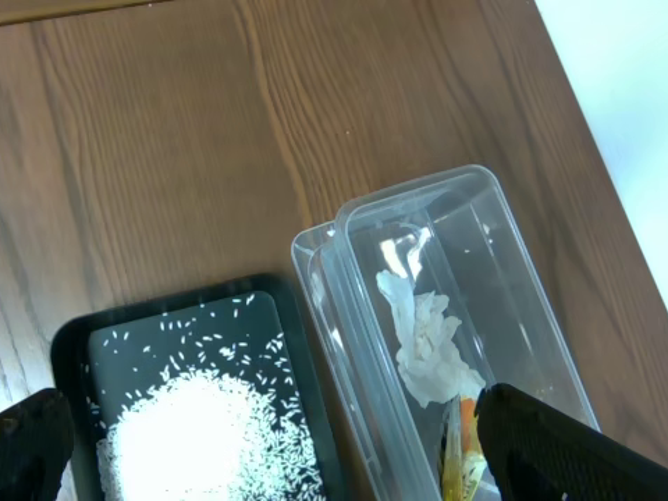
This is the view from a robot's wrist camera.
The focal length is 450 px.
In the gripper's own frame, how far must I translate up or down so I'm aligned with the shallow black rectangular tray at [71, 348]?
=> Down: 15.7 cm.
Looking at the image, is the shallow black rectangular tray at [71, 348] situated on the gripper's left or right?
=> Left.
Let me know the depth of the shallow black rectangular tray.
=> Around 36.1 cm.
